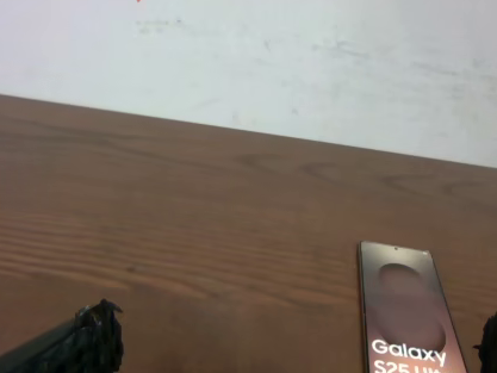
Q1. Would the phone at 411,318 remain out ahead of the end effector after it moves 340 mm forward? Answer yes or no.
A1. No

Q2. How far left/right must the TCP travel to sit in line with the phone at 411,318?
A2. 3.6 in right

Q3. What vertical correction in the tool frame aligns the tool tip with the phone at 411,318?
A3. 6.4 in down

